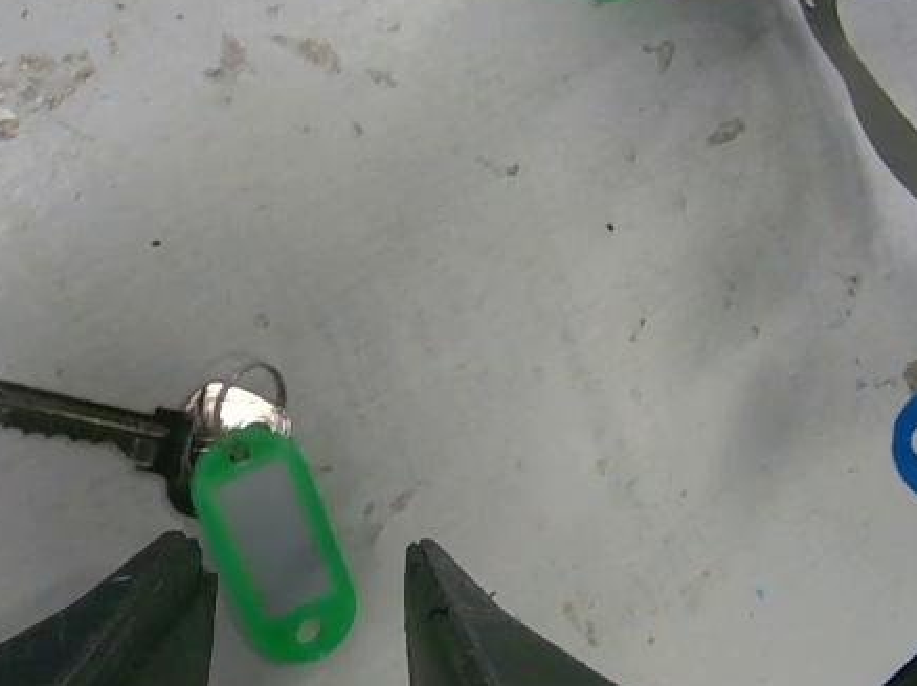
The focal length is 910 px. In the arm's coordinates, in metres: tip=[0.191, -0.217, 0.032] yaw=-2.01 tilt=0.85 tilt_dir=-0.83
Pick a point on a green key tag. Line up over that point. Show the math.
Green key tag: at (254, 492)
Going straight down, the gripper lands at: (261, 528)
Offset right in the image ≈ -0.001 m
Offset up in the image ≈ 0.006 m
Image right, in the arm's axes = (cos(yaw), sin(yaw)) = (cos(-2.01), sin(-2.01)) = (-0.425, -0.905)
Image up, in the arm's axes = (-sin(yaw), cos(yaw)) = (0.905, -0.425)
Move = offset right · image right + offset up · image up = -0.001 · (-0.425, -0.905) + 0.006 · (0.905, -0.425) = (0.006, -0.002) m
Target = tip + move = (0.191, -0.217) + (0.006, -0.002) = (0.197, -0.219) m
Length of the move = √(0.006² + (-0.002)²) = 0.006 m
Lined up already (within 0.02 m)? 0.006 < 0.02, so yes
